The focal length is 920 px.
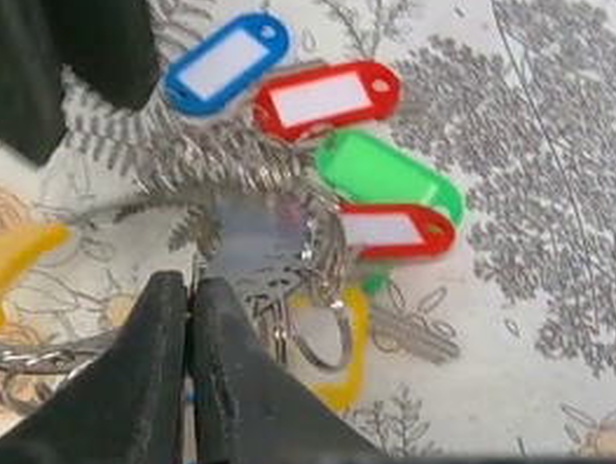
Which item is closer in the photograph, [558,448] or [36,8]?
[36,8]

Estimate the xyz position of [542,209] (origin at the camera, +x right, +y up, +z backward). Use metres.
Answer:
(0.070, 0.007, -0.289)

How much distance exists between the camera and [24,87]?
0.145 m

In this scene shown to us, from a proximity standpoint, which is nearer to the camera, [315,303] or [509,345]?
[315,303]

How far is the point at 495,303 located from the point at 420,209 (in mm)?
34

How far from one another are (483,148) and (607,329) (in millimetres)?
65

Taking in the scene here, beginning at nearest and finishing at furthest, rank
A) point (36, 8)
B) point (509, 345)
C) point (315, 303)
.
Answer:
point (36, 8) < point (315, 303) < point (509, 345)

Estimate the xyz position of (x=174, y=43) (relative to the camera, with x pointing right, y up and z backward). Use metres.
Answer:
(-0.045, 0.064, -0.303)

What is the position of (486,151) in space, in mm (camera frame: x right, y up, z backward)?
(55, 26, -296)

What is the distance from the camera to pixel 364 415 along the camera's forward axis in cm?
25.9

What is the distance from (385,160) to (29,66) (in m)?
0.160

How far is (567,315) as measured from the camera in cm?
27.6

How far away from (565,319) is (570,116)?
0.069m

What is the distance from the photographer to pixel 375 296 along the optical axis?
0.273 m

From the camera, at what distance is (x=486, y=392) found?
264 mm

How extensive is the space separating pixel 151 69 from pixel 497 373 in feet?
0.482

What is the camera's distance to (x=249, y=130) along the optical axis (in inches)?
11.46

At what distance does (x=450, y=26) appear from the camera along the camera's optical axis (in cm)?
31.5

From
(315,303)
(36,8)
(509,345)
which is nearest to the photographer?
(36,8)

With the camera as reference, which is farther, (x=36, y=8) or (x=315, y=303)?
(x=315, y=303)

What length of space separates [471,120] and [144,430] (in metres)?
0.232

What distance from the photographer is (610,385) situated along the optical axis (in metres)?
0.268

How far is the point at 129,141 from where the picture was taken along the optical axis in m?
0.286
